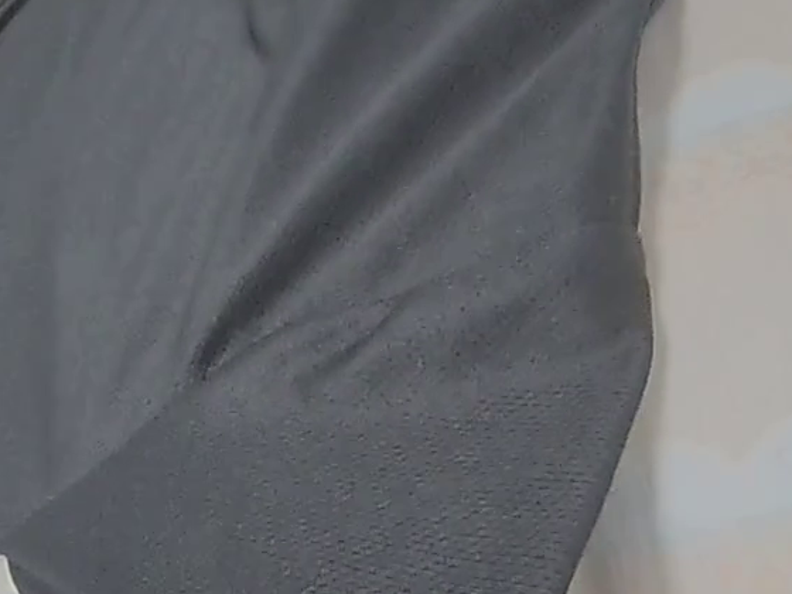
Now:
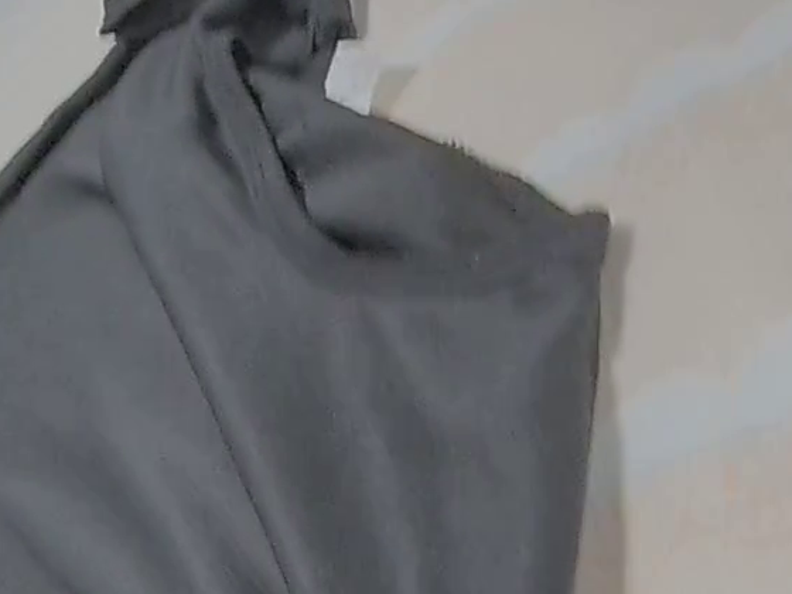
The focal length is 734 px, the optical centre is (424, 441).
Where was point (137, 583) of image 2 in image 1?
[215, 248]
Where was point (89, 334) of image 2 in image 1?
[159, 56]
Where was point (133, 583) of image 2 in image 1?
[210, 249]
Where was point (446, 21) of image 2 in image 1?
out of view
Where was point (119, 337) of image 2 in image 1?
[194, 54]
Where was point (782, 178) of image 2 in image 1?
out of view
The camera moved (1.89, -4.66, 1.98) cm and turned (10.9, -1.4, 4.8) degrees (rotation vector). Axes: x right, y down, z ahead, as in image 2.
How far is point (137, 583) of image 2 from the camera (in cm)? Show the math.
Match in image 1: (215, 248)
Lens distortion: too large to triangulate
Estimated depth ≈ 17.9 cm
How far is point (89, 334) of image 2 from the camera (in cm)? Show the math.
Match in image 1: (159, 56)
Lens distortion: too large to triangulate
Estimated depth ≈ 24.8 cm
